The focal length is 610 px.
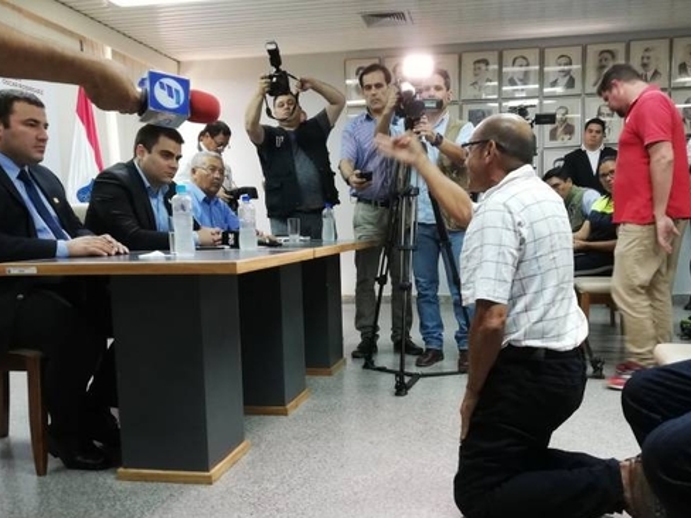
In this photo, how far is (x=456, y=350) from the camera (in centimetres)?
349

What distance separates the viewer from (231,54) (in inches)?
211

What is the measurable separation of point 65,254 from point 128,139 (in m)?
3.10

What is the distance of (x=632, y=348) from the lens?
2.63m

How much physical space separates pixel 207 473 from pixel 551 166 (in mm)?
4183

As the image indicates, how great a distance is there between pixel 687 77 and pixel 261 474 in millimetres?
4705

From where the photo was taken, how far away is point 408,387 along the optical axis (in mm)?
2691

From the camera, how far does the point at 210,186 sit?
10.2 feet

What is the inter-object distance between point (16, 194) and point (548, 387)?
1.74 metres

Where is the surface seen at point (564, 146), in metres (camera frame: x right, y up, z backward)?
(1.84, 0.95, -5.10)

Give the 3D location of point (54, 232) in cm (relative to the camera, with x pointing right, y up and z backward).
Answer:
(-103, 9, -220)

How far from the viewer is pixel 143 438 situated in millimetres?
1844

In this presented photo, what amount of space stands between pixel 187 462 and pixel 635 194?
203 centimetres

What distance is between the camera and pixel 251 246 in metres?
2.44

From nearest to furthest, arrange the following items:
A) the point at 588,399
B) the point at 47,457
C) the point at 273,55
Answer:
the point at 47,457 → the point at 588,399 → the point at 273,55

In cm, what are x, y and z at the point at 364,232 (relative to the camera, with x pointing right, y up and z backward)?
(10, 14, -333)

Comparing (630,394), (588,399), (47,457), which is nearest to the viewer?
(630,394)

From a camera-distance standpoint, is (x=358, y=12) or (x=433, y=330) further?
(x=358, y=12)

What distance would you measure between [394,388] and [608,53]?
370 centimetres

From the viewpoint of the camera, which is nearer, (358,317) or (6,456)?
(6,456)

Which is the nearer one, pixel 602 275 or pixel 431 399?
pixel 431 399

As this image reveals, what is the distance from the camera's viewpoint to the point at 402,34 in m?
4.88

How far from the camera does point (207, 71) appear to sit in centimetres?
557
